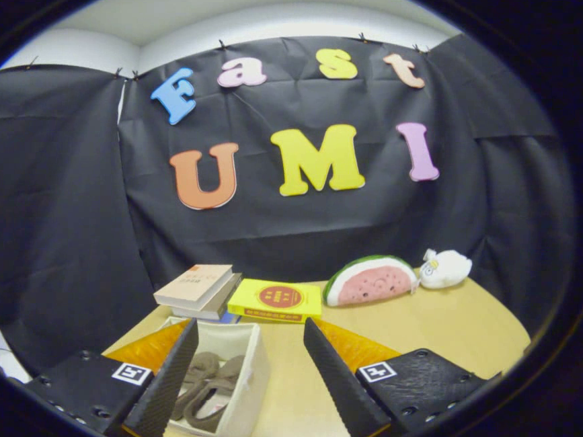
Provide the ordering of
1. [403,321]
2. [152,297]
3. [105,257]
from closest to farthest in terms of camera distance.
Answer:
[403,321] < [105,257] < [152,297]

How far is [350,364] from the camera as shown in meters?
0.081

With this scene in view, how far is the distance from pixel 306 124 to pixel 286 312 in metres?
0.801

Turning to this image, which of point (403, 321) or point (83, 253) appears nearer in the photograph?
point (403, 321)

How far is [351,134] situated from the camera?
829 millimetres

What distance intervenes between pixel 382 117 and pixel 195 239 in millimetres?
1071

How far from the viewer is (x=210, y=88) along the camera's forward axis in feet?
2.671

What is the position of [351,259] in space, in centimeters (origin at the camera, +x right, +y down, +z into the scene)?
(26.3, 20.0, 89.9)

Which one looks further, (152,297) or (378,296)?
(152,297)

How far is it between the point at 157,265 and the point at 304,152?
964 mm

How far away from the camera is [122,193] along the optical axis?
2.730 feet

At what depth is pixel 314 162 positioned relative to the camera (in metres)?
0.858

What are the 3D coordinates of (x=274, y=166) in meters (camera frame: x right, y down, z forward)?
(-0.067, -0.246, 0.869)

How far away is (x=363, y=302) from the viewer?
2.009 feet

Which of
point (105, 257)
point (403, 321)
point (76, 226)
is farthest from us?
point (105, 257)

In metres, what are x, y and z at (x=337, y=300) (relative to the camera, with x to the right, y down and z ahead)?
(0.148, 0.278, 0.602)

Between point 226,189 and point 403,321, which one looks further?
point 226,189

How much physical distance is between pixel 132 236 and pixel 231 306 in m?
0.742

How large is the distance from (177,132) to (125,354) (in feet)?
3.555

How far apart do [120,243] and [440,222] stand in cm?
155.1

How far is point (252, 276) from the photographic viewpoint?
0.925m

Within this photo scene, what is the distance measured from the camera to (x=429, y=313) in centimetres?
46.6

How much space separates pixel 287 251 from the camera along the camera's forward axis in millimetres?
901
